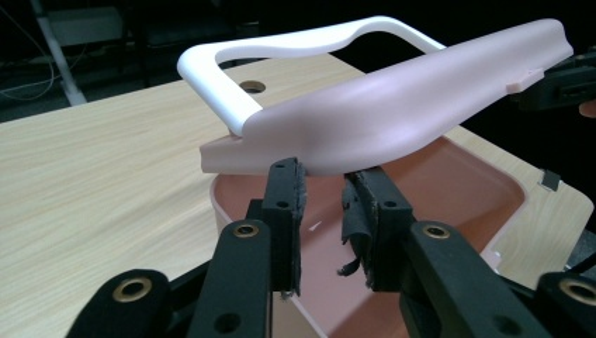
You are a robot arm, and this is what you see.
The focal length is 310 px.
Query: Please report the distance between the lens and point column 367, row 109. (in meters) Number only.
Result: 0.093
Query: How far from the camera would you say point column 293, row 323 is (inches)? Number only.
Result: 6.8
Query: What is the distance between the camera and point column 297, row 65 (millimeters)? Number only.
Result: 657
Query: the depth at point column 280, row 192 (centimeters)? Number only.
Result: 8.2
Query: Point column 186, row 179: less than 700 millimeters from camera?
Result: Yep
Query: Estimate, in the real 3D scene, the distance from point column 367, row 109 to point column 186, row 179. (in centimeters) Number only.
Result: 33.1
